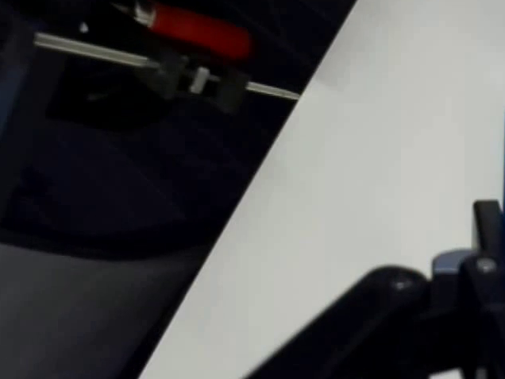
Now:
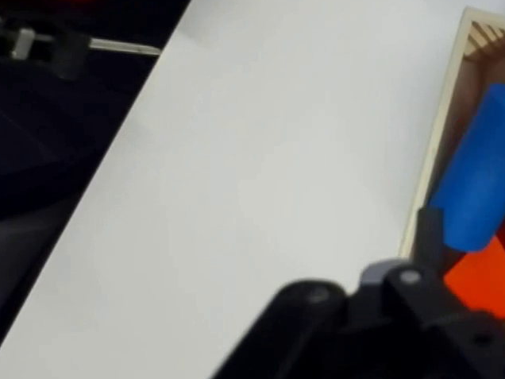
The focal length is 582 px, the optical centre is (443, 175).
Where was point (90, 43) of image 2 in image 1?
[247, 85]
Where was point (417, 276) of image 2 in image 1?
on the gripper
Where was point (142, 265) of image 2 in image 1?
[271, 289]
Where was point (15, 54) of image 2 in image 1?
[193, 88]
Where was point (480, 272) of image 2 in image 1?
out of view
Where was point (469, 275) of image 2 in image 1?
out of view
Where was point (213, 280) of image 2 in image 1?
hidden
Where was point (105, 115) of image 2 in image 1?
[231, 180]
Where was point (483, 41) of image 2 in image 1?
out of view
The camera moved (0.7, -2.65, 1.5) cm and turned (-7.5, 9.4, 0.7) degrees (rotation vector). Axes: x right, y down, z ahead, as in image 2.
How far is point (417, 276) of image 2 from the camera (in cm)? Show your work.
Same point in image 1: it moves with the camera, so can't triangulate
Estimated depth ≈ 12.3 cm
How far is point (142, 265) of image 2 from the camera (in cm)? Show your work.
Same point in image 1: (271, 289)
Lens distortion: small
Without the rotation = (271, 289) rotated by (7.5, -9.4, -0.7) degrees = (166, 219)
Parallax in y = 219 - 265 = -46 px
Pixels from centre = 219 - 175 = 44 px
Depth = (focal length · move down - pixels from centre · move ahead) / parallax = (582 · (-2.65) - 44 · 1.5) / (-46) = (-1542.3 - 66) / (-46) = -1608.3 / (-46) = 35.0 cm
